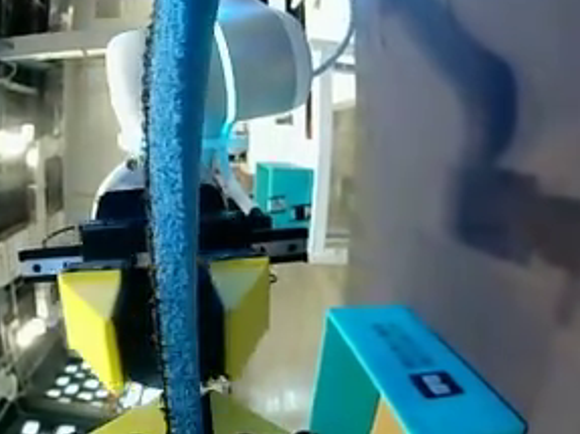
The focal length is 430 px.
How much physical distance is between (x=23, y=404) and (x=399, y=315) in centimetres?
907.9

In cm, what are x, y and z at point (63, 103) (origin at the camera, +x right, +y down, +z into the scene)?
(-427.8, -226.3, 723.3)

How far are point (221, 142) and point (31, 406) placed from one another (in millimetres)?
9193

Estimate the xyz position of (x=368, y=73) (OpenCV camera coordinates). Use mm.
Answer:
(179, -303, 874)

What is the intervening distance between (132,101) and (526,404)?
0.489 m

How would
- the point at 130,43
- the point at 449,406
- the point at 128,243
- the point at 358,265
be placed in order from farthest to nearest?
the point at 358,265 > the point at 449,406 > the point at 130,43 > the point at 128,243

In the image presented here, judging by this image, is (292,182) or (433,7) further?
(292,182)

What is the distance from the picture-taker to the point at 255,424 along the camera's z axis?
9.3cm

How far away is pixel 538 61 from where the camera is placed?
38.5 cm

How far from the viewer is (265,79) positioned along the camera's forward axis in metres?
0.346

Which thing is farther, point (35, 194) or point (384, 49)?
point (35, 194)

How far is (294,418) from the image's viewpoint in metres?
4.487

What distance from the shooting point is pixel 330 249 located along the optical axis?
1.553 m

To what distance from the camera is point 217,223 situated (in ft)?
0.646

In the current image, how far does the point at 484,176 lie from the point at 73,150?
829.7cm

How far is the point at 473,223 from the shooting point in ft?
1.726

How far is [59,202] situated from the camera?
756.3cm

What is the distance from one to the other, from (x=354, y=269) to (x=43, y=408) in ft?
28.717

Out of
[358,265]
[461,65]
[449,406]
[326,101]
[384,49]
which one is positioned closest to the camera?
[449,406]

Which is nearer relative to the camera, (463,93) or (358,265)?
(463,93)

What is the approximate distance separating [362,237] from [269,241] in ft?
2.456

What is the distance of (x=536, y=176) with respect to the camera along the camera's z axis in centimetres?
40.6

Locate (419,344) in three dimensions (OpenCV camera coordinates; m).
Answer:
(0.188, 0.173, 0.566)
